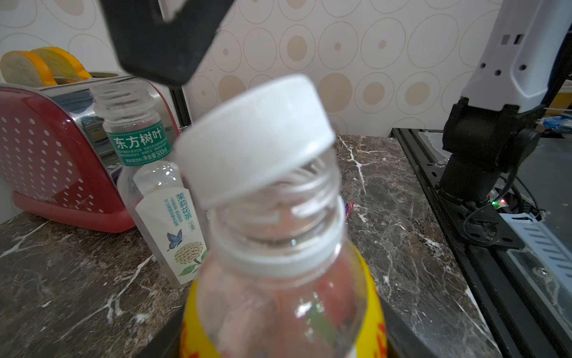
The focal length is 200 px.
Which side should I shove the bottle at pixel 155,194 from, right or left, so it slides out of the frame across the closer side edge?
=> right
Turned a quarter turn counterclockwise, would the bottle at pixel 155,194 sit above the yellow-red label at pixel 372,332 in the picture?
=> no
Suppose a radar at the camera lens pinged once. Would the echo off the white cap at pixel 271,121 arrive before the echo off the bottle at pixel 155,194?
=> yes
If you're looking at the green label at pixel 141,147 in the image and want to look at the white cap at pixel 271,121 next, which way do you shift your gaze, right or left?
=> right
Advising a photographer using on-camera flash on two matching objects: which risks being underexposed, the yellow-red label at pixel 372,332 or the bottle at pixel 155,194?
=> the bottle
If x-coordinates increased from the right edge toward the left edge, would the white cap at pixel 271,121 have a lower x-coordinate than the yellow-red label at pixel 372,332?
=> no
